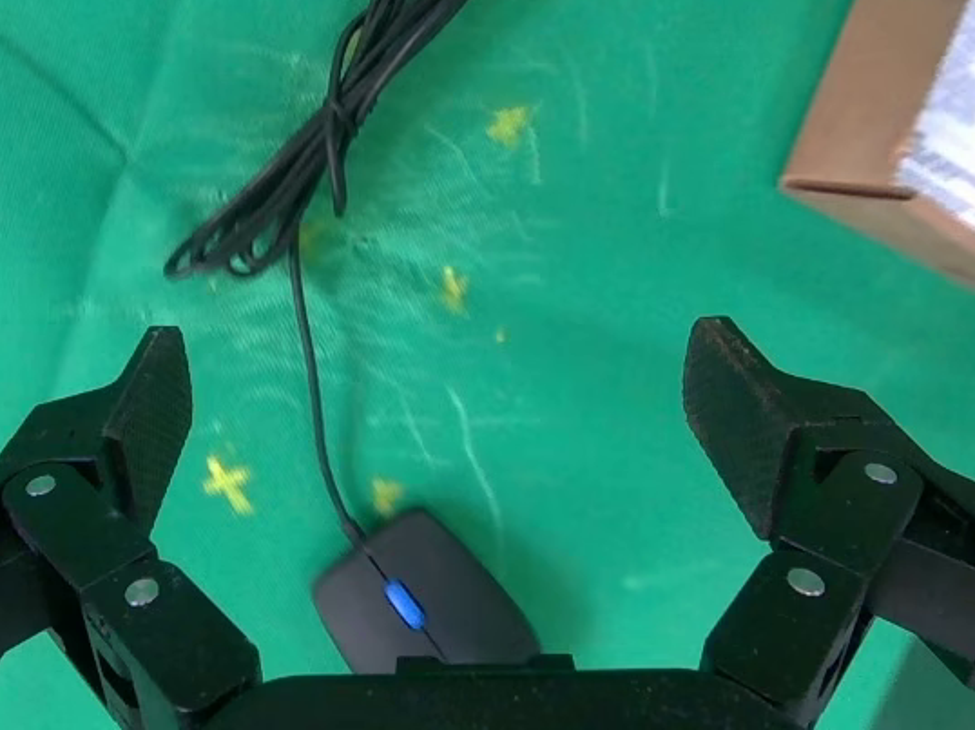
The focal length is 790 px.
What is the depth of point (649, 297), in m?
0.307
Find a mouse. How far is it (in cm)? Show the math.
Location: (410, 598)
Endpoints: (348, 664), (488, 571)
Span in the image = √((488 - 348)² + (664 - 571)²) = 168 px
Physical span ≈ 6.2 cm
Distance = focal length · physical span / span in the image = 790 · 6.2 / 168 = 29.2 cm
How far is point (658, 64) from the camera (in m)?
0.285
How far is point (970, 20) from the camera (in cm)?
28.7
